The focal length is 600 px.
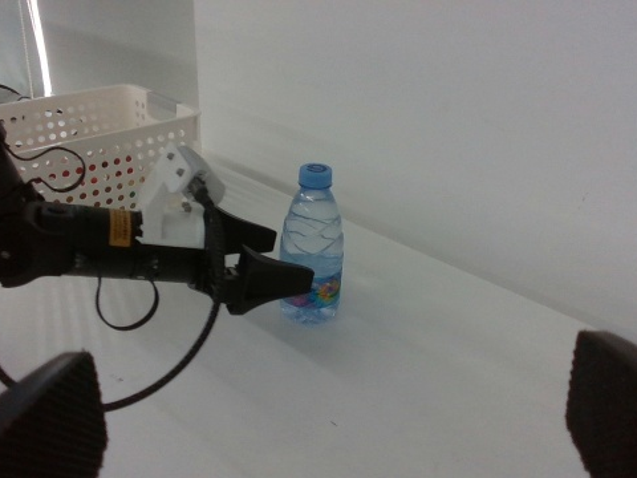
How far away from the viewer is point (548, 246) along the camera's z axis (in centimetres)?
70.2

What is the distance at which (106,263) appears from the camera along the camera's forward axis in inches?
17.43

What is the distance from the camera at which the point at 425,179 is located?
780 mm

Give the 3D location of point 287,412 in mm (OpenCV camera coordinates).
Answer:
(-27, 147, 509)

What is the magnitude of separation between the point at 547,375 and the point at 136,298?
43.1 centimetres

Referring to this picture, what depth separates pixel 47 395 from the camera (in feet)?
0.328

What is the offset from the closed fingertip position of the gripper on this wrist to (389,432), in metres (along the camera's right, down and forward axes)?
(0.054, 0.128, 0.381)

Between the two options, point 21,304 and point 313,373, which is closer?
point 313,373

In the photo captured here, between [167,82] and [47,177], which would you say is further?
[167,82]

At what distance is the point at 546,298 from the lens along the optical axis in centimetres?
72.6

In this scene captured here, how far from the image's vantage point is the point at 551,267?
70.8cm

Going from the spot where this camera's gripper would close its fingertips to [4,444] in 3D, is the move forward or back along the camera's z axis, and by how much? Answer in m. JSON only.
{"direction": "back", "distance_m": 0.031}

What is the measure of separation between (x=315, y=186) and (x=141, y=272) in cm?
18.7

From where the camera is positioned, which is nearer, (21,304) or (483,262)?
(21,304)

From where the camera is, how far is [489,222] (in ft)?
2.433

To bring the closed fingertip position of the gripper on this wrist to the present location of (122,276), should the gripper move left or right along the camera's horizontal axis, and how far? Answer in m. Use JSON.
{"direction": "left", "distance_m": 0.155}

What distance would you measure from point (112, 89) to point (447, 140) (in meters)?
0.490

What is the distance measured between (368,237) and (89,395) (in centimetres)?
70.8

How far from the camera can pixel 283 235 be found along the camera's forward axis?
1.957 ft

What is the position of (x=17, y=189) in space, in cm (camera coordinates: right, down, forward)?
(-20.7, -3.4, 41.1)

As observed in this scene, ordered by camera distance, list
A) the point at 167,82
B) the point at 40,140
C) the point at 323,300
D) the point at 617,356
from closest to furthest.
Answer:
the point at 617,356, the point at 323,300, the point at 40,140, the point at 167,82

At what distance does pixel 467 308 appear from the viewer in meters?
0.676

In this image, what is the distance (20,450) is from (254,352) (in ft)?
1.608

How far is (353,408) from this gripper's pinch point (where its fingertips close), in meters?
0.419

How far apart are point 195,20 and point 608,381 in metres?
0.984

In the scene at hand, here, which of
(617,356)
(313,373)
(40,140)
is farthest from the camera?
(40,140)

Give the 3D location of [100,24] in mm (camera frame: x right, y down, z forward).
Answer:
(-425, -417, 1164)
